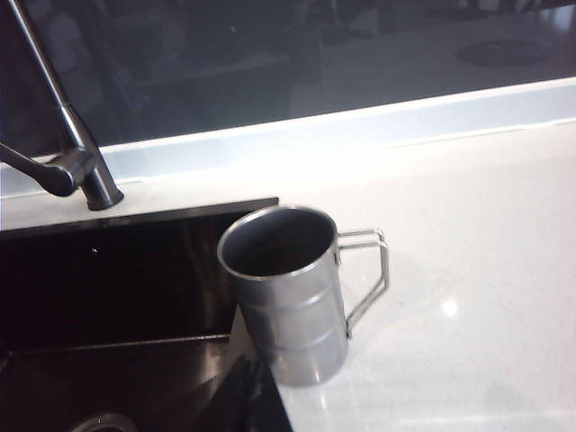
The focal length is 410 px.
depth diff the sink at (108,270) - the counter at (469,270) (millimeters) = 183
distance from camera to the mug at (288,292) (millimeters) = 231
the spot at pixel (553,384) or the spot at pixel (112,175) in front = spot at pixel (553,384)
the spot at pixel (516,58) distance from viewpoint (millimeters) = 520
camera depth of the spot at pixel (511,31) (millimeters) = 504
